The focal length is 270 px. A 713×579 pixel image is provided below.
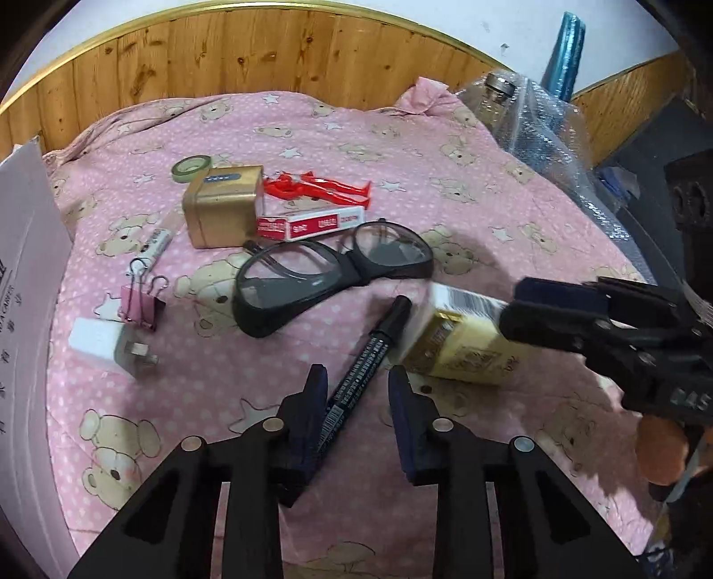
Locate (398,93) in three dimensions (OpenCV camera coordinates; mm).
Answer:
(89, -435, 445)

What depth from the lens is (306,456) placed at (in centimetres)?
7.0

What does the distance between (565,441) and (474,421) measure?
3.38 inches

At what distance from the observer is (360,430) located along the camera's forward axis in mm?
126

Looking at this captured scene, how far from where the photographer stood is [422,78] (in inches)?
15.82

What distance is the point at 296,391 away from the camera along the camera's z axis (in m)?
0.132

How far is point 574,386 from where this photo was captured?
0.162 meters

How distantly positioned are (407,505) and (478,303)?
10.4cm

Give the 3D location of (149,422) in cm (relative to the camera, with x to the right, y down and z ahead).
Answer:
(-10.7, 6.3, 10.1)

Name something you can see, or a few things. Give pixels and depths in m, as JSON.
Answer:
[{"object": "pink bear-print bedspread", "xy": [446, 147], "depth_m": 0.387}, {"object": "black marker pen", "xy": [370, 352], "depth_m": 0.142}, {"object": "gold tin", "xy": [223, 212], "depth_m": 0.157}, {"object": "red-and-white staple box", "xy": [312, 225], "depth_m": 0.165}, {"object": "small white tube", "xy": [158, 241], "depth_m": 0.163}]

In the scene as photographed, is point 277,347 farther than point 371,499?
Yes

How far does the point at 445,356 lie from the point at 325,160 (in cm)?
25.9

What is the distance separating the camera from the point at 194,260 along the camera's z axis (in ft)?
0.552

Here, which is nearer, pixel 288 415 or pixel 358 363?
pixel 288 415

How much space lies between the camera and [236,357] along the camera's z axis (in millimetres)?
136

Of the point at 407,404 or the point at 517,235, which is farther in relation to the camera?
the point at 517,235

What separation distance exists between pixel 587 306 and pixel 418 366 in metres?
0.093

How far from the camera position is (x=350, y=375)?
133 mm
